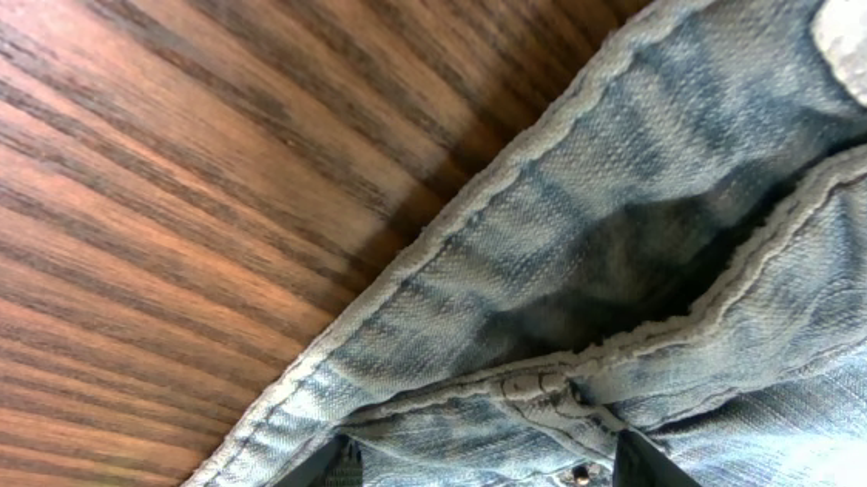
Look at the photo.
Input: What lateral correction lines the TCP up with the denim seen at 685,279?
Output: right: 3.3 centimeters
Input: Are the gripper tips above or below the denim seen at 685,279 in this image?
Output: below
